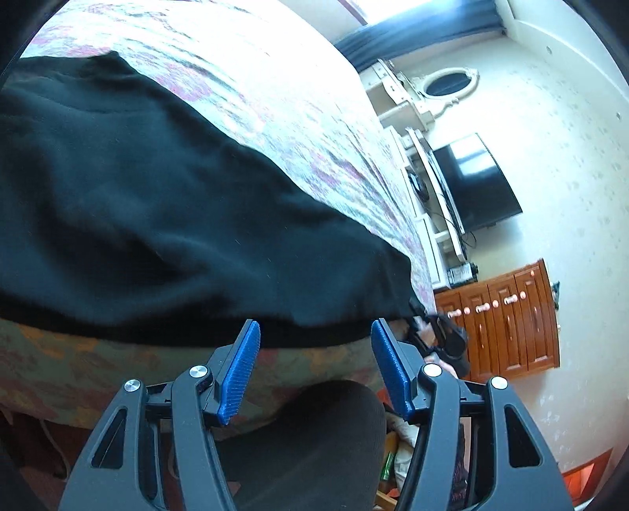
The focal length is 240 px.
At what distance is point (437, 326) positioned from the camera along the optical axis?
1.183 feet

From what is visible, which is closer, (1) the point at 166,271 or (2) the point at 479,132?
(1) the point at 166,271

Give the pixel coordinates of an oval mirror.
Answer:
(444, 85)

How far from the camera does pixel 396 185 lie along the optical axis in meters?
0.753

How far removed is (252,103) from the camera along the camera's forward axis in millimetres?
288

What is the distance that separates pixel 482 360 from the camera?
997 mm

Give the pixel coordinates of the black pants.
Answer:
(157, 204)

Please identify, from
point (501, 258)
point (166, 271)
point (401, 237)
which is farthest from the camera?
point (501, 258)

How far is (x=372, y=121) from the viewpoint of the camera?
88.8cm

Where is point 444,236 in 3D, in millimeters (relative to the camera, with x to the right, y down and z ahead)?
(885, -180, 1480)

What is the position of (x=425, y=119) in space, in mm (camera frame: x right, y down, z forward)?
(1157, -1501, 2014)

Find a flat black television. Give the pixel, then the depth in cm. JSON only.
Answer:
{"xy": [476, 185], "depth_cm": 144.8}

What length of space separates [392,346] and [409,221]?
69.8 centimetres

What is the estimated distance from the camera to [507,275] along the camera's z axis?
1.027 m

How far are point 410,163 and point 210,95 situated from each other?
6.354ft

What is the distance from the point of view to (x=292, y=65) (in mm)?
457

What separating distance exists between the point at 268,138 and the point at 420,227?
1.515m

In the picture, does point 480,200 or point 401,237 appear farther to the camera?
point 480,200

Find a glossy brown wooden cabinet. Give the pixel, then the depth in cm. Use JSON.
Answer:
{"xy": [507, 322], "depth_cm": 96.0}

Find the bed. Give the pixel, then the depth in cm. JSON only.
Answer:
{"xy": [275, 90], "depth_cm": 34.9}

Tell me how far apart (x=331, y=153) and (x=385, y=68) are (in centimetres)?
274.7

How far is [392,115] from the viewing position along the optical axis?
192.4cm
